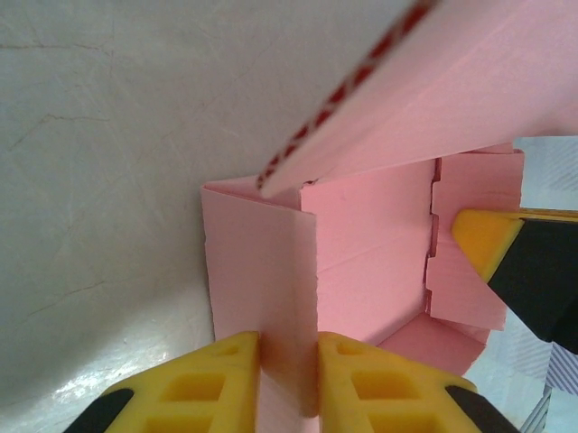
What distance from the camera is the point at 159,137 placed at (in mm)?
95

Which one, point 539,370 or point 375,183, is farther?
point 539,370

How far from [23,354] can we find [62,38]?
72 mm

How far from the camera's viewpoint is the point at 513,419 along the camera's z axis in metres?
0.457

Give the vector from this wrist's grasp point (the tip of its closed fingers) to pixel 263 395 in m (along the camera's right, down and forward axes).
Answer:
(-0.007, 0.014, 0.005)

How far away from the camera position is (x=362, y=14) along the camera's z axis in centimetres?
14.1

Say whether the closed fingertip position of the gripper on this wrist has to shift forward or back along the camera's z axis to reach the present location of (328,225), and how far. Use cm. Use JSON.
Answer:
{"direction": "forward", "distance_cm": 4.9}

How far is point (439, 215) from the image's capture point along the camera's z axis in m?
0.200

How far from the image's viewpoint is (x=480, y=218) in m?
0.179

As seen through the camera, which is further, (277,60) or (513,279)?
(513,279)

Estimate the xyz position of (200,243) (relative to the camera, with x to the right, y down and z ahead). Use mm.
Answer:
(-26, 8, 108)

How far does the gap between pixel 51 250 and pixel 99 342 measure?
0.028m

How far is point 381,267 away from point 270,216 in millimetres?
112

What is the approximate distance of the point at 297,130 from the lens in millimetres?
127

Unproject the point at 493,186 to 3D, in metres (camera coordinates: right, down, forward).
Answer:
(0.109, -0.016, 0.183)

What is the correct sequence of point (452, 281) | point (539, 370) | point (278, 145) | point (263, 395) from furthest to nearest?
point (539, 370) → point (452, 281) → point (278, 145) → point (263, 395)

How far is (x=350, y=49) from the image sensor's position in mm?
140

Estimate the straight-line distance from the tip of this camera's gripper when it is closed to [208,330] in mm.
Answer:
34

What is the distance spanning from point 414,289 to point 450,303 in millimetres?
23

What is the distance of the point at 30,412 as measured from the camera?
0.084 meters

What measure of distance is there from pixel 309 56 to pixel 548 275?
140 millimetres

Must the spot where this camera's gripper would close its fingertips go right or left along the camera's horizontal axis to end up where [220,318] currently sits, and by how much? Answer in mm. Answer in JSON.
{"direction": "left", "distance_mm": 20}

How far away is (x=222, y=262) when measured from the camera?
0.100 meters

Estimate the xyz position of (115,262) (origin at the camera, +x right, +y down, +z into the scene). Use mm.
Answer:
(-44, 12, 92)

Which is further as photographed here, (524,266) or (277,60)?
(524,266)

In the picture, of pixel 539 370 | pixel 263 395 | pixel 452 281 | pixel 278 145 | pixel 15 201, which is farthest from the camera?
pixel 539 370

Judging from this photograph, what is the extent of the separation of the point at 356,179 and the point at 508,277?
0.089 meters
